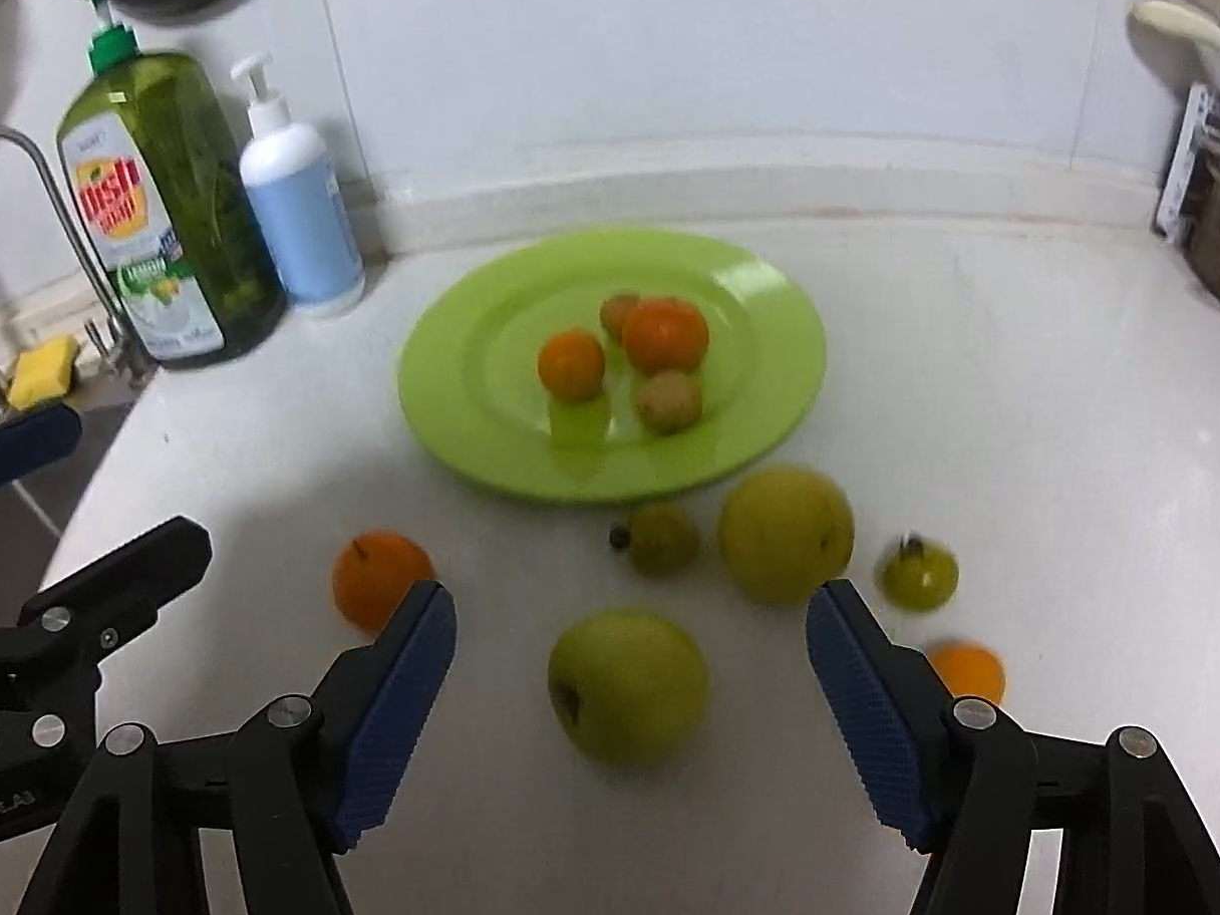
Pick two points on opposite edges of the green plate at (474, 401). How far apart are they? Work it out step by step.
Physical size ≈ 21.7 cm
Edges: (399, 365), (824, 365)
Size in the image = 824 - 399 = 425 px
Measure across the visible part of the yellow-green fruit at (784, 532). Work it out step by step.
Physical size ≈ 4.7 cm
Edges: (730, 569), (842, 493)
Size in the image = √((842 - 730)² + (569 - 493)²) = 135 px
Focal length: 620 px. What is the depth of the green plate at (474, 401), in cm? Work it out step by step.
Distance = focal length · physical size / size in the image = 620 · 21.7 / 425 = 31.7 cm
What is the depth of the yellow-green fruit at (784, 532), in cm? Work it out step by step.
Distance = focal length · physical size / size in the image = 620 · 4.7 / 135 = 21.6 cm
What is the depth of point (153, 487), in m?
0.288
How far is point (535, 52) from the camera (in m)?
0.361
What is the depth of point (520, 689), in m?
0.205
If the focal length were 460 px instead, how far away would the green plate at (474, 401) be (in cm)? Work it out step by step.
Distance = focal length · physical size / size in the image = 460 · 21.7 / 425 = 23.5 cm
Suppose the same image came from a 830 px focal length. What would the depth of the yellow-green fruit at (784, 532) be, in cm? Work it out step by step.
Distance = focal length · physical size / size in the image = 830 · 4.7 / 135 = 28.9 cm
